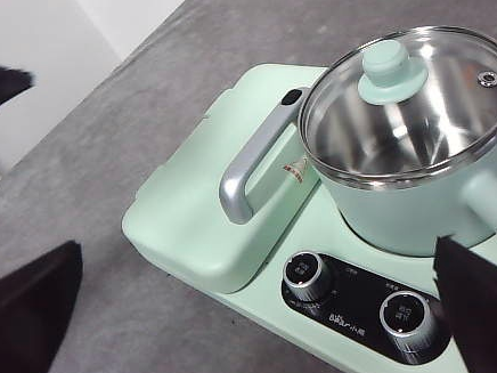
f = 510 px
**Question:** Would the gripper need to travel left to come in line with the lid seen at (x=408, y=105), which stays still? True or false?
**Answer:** False.

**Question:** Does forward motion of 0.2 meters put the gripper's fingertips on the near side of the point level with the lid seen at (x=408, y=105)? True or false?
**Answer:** True.

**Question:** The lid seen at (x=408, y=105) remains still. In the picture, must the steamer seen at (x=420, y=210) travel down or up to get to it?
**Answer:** Up.

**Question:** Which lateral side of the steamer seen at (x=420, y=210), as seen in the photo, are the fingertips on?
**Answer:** Left.

